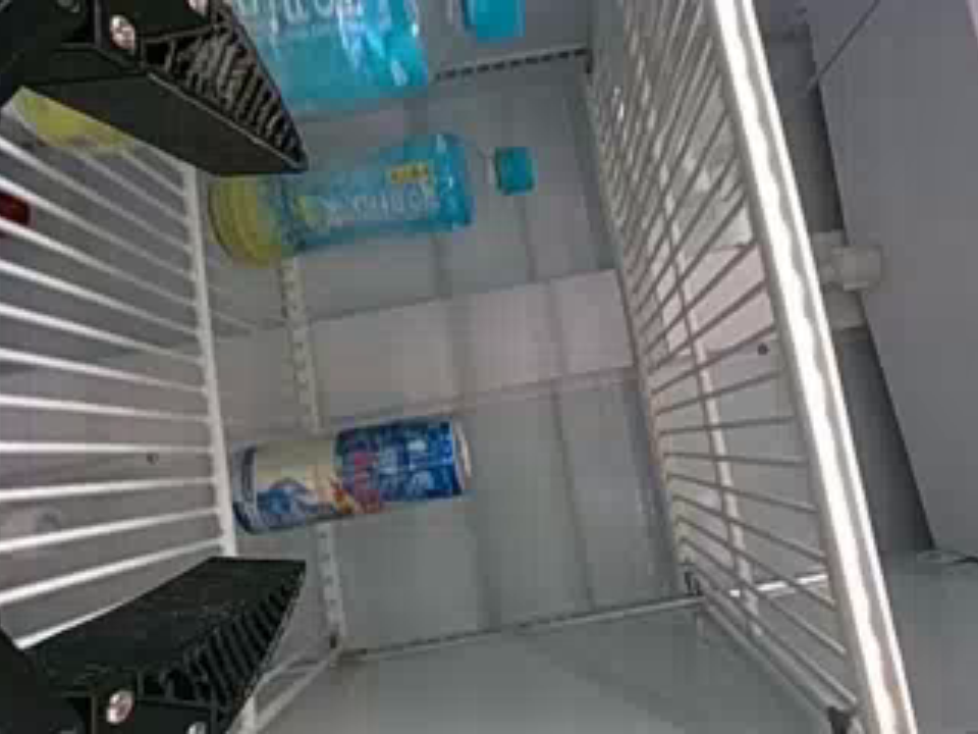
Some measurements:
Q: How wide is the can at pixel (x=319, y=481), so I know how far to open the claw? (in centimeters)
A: About 4.8 cm.
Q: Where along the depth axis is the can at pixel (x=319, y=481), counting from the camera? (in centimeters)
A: About 37.5 cm.
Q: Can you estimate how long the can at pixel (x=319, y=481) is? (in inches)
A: About 5.2 in.
